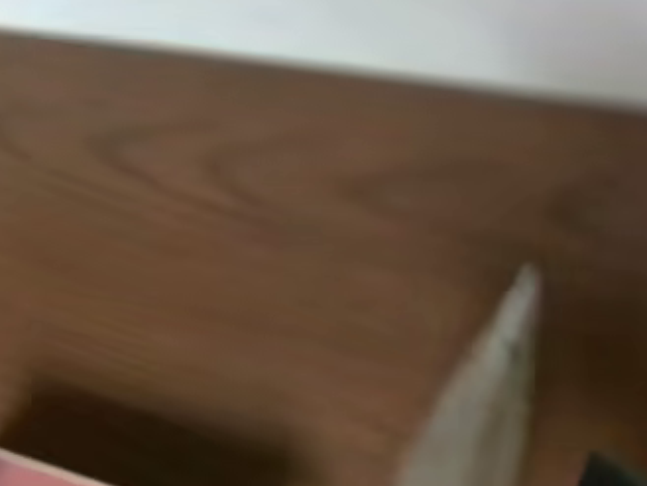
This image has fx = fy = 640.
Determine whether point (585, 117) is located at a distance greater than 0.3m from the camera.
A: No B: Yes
B: Yes
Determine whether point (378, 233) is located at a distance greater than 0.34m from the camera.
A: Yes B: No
A: Yes
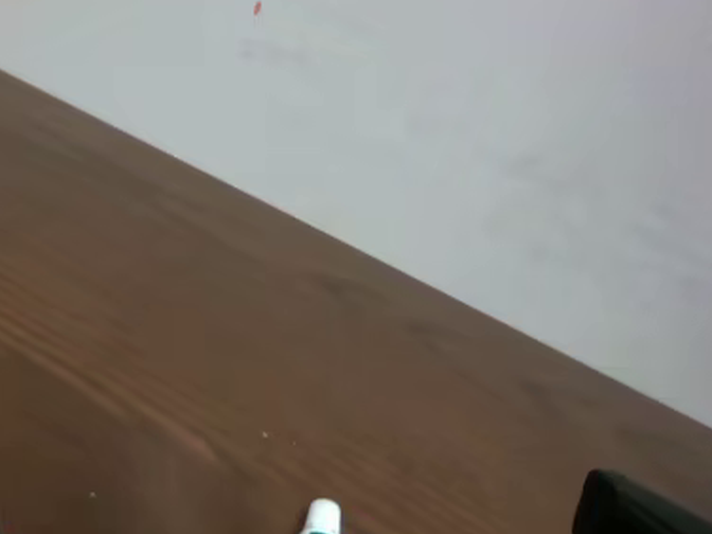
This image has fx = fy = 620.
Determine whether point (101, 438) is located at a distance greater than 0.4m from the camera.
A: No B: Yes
A: No
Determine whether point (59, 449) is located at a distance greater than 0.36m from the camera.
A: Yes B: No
B: No
